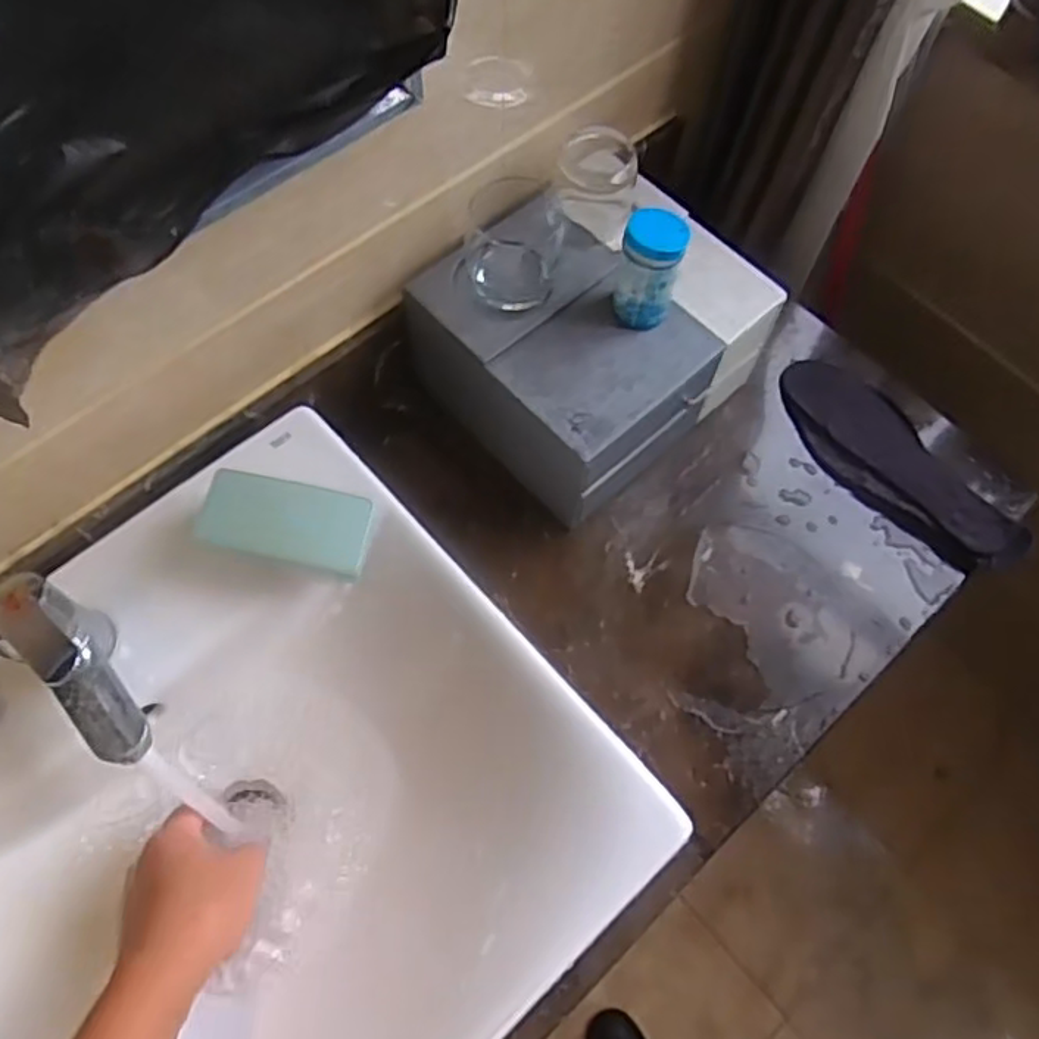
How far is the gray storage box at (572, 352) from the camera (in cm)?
75.5
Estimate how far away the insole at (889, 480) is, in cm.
76.8
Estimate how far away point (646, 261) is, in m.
0.633
